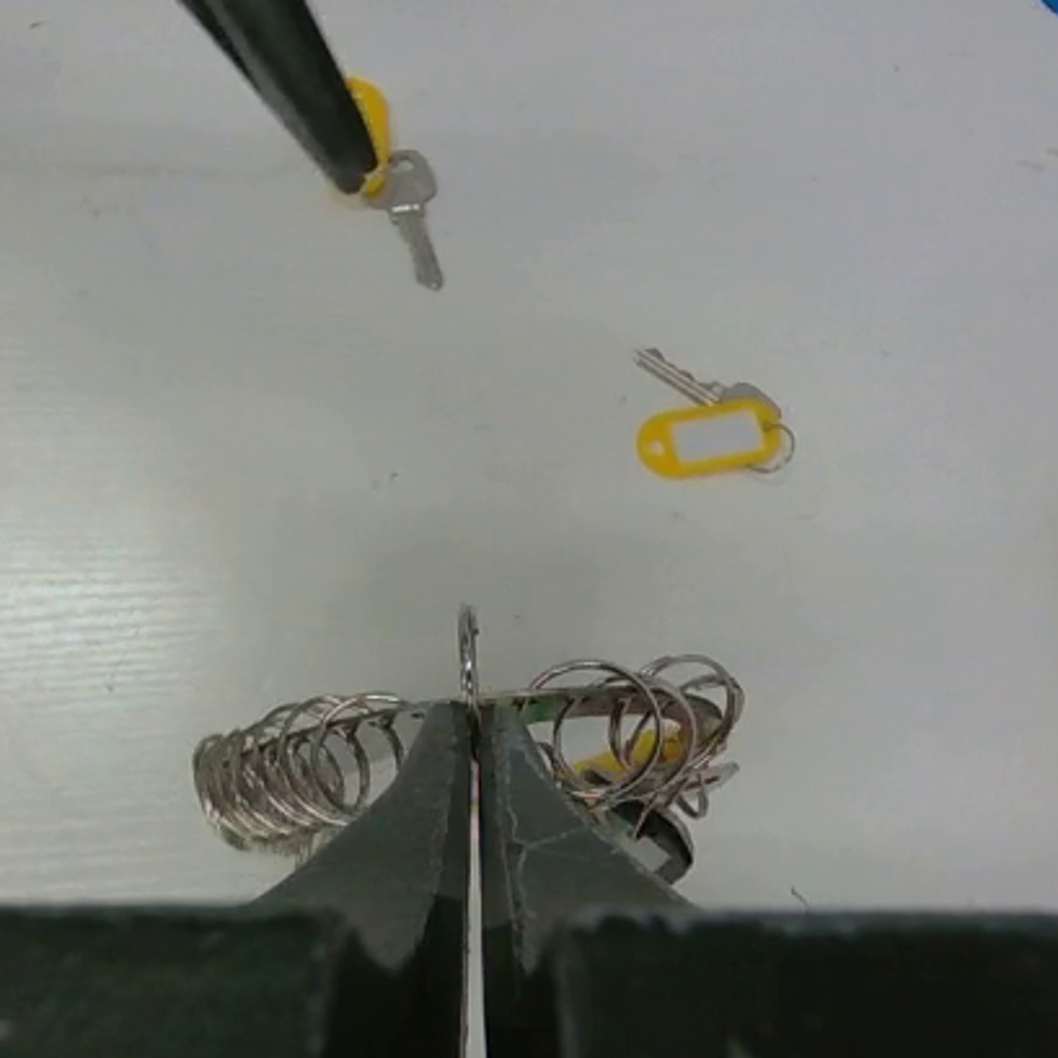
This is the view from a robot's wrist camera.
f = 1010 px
[request] Need the yellow tag at <684, 443>'s length. (Unit: m) Digits only.
[reply] 0.048
[request] Could you tell me the width of the yellow tag at <684, 443>? (Unit: m) Digits only.
[reply] 0.023
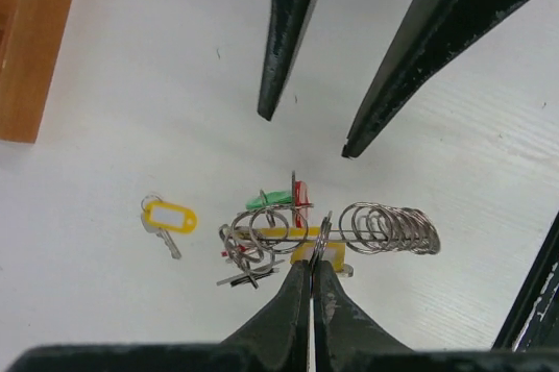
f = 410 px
[request] Need the yellow key tag at <167, 216>'s length. (Unit: m) Digits only.
[reply] 0.049
[request] Could you tell me the width of the yellow key tag at <167, 216>? (Unit: m) Digits only.
[reply] 0.023
